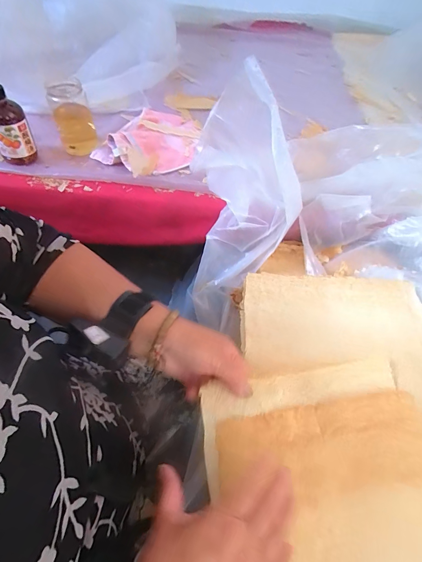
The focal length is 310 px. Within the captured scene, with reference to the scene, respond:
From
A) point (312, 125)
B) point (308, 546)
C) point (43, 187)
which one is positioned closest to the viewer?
point (308, 546)

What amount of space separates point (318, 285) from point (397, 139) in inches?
12.07

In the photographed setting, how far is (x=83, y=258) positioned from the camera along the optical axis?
375 millimetres

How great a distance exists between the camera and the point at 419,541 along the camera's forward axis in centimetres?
31.3

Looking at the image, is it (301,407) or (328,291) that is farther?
(328,291)

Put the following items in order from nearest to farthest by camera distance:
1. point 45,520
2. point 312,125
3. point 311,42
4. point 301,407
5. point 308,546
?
point 45,520 → point 308,546 → point 301,407 → point 312,125 → point 311,42

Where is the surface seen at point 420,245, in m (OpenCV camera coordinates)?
(0.361, -0.062, 0.526)

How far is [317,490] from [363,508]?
0.163ft

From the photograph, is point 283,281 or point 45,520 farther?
point 283,281

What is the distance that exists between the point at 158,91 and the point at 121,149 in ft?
1.108

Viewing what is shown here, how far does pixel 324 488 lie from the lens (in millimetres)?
339

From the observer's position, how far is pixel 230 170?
21.87 inches

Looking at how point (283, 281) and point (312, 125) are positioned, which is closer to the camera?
point (283, 281)

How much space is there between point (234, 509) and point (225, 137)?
520 millimetres

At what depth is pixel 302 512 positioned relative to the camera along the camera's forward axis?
32.4 cm

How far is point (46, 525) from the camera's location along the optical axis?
22.9cm

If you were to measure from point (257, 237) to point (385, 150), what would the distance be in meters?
0.297

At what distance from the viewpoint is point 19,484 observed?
203 millimetres

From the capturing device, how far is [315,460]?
354 mm

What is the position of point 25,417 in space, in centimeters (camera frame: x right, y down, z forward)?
(-13.3, 9.8, 21.9)

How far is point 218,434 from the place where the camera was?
0.338m

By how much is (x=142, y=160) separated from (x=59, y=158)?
185 mm

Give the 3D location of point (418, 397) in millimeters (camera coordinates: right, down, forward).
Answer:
(272, 153, 401)
